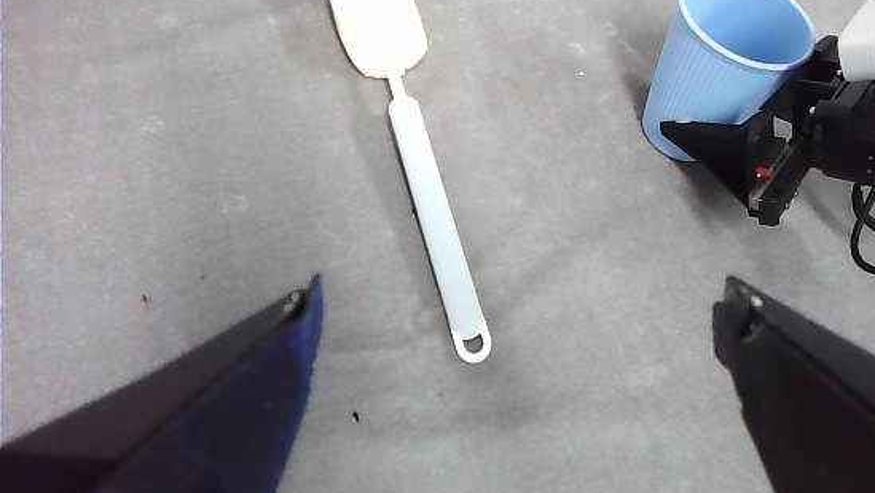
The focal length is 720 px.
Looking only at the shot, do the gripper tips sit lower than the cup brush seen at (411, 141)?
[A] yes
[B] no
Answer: A
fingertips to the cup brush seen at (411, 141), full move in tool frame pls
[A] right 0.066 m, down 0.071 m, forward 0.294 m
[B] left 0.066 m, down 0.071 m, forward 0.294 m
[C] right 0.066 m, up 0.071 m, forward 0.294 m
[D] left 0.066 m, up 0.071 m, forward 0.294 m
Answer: B
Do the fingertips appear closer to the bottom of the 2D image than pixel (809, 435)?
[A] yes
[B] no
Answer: B
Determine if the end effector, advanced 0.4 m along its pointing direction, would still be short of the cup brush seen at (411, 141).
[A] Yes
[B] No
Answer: B
